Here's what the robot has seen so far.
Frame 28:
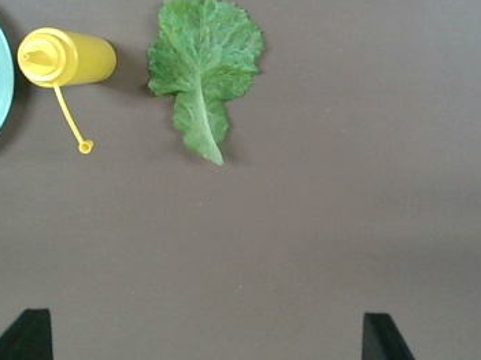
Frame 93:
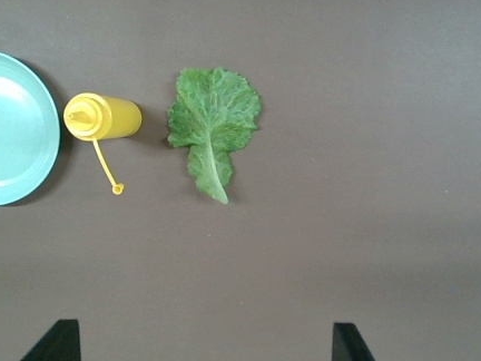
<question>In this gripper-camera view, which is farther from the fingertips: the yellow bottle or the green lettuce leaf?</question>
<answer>the green lettuce leaf</answer>
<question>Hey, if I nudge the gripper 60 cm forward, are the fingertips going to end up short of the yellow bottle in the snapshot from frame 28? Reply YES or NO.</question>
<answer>NO</answer>
